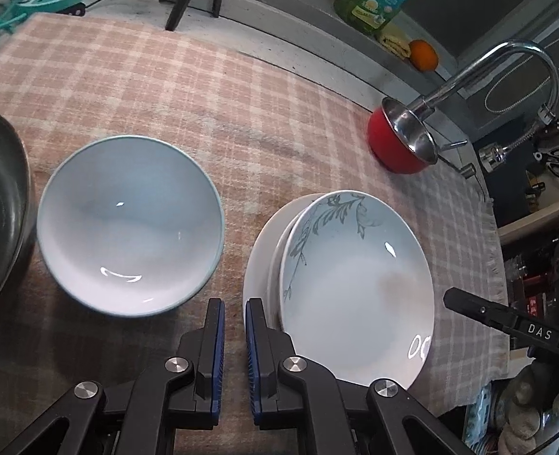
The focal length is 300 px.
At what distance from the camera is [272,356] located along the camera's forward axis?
84 millimetres

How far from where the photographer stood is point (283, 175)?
0.281 m

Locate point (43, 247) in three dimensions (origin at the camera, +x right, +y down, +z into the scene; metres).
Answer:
(-0.119, 0.010, 0.115)

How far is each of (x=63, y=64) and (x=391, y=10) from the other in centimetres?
49.7

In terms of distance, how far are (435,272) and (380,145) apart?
193 mm

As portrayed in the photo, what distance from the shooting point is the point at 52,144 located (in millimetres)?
179

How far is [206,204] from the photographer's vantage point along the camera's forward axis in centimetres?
17.9

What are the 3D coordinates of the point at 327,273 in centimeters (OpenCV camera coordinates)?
(4.0, 3.7, 24.0)

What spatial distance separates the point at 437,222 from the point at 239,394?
0.381m

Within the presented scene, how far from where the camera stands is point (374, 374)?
0.736 feet

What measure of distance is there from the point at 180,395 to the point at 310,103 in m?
0.353

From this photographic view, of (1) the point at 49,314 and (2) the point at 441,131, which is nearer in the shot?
(1) the point at 49,314

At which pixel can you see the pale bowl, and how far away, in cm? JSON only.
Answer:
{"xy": [130, 223], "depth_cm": 17.8}

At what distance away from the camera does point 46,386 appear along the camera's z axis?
5.11 inches

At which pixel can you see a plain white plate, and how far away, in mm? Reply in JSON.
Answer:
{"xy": [264, 242], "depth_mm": 216}

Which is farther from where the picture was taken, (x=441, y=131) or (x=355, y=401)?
(x=441, y=131)

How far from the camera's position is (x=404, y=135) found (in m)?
0.402

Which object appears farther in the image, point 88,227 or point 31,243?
point 88,227

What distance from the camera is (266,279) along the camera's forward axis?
19.9 cm
